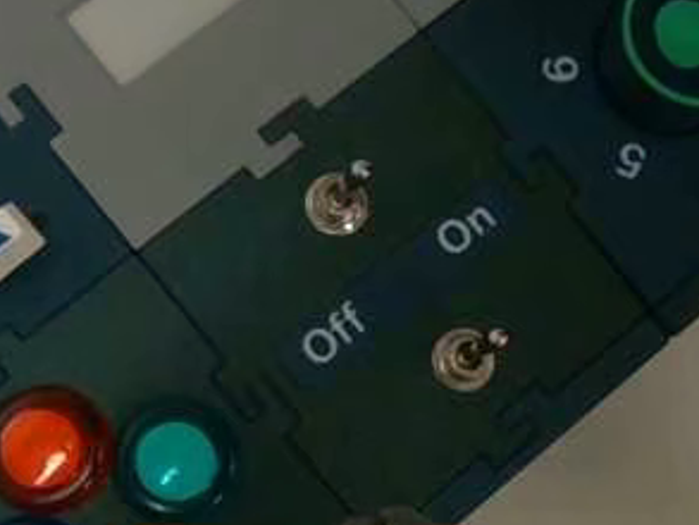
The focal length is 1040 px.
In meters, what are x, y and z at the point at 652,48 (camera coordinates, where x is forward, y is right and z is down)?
(0.279, 0.079, -0.055)

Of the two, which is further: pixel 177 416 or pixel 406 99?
pixel 406 99

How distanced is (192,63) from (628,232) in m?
0.128

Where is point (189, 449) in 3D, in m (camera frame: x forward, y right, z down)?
(0.257, -0.040, 0.048)

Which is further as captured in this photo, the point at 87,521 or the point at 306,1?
the point at 306,1

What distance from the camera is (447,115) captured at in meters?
0.291

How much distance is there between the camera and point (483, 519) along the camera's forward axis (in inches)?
14.03

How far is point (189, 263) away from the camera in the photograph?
275 millimetres

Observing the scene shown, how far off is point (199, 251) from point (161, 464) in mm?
58

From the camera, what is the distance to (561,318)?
28.5cm

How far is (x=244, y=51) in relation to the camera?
0.287 metres

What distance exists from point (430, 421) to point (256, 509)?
5.2 cm

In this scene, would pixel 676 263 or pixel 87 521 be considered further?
pixel 676 263

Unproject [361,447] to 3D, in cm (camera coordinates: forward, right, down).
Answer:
(27.1, 0.3, 4.9)

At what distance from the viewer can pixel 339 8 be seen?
293 mm

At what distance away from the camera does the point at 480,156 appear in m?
0.290

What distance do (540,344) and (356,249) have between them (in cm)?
5.6

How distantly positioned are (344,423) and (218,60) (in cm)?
10.4

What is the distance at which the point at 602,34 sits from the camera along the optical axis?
0.976 feet

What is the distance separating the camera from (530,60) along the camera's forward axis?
0.974ft

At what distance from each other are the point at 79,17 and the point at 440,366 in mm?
135
